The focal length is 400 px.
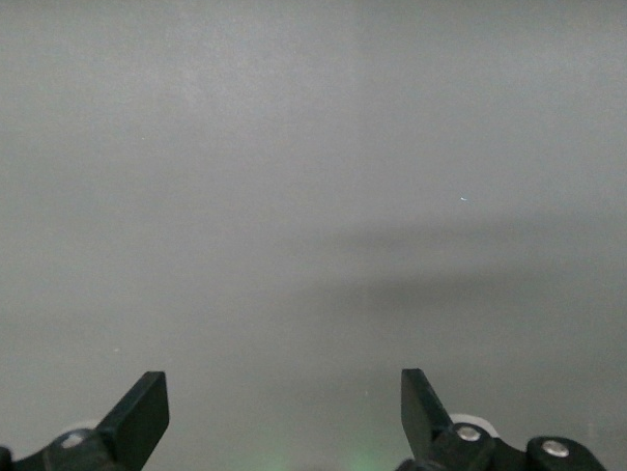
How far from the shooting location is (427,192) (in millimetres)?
545

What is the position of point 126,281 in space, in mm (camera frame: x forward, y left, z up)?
(573, 269, -66)

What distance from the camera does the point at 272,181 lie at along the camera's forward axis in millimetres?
540

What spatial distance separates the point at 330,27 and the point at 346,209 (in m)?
0.227

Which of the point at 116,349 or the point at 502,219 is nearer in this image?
the point at 502,219

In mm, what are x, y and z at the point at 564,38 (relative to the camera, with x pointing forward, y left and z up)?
(501, -311, 243)

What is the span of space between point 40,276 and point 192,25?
16.03 inches

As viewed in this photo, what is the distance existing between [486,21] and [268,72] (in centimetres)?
27.5

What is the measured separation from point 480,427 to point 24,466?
0.398 ft

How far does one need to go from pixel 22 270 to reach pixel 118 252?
0.145 m

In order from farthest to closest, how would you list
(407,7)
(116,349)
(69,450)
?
1. (116,349)
2. (407,7)
3. (69,450)

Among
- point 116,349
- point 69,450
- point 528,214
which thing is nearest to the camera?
point 69,450

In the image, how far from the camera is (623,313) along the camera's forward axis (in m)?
0.587

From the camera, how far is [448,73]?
510 millimetres

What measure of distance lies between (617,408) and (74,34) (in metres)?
0.941

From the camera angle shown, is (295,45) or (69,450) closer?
(69,450)

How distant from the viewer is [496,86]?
20.21 inches

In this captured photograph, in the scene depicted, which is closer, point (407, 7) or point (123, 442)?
point (123, 442)

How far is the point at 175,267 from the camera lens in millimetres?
568

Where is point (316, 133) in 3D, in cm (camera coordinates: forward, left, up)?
(52.6, -0.4, 13.3)

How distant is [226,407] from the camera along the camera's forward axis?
622 millimetres

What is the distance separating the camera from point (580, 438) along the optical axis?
2.089 ft

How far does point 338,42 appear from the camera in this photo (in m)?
0.501
